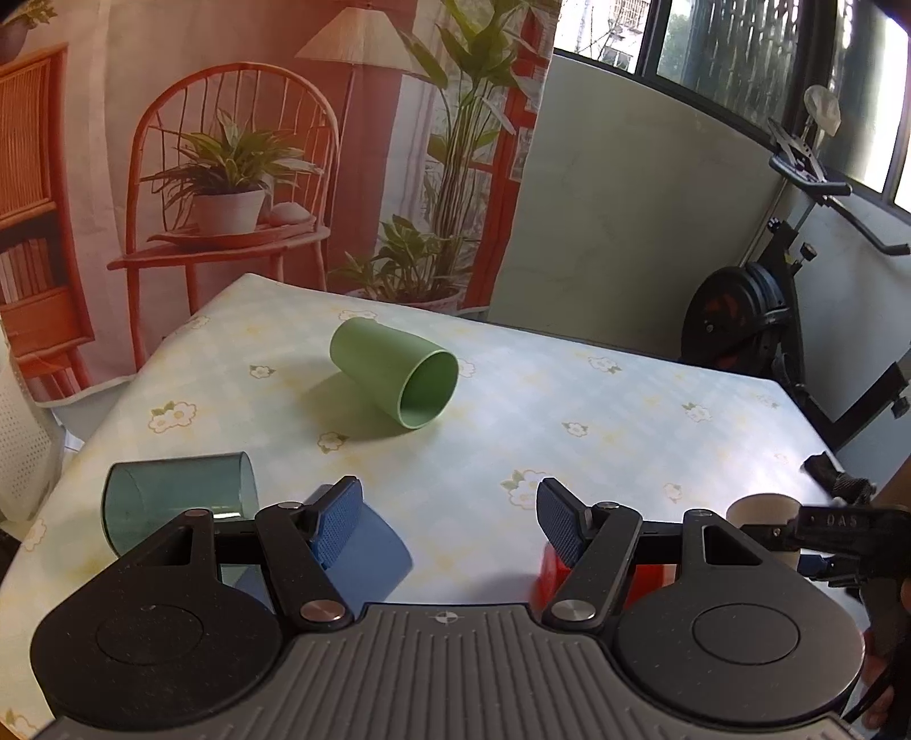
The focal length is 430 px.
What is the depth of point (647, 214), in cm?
124.5
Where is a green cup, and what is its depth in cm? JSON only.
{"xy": [396, 373], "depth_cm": 31.5}
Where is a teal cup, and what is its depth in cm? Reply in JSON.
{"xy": [171, 495], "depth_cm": 18.8}
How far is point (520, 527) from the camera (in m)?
0.29
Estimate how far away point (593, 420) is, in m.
0.40
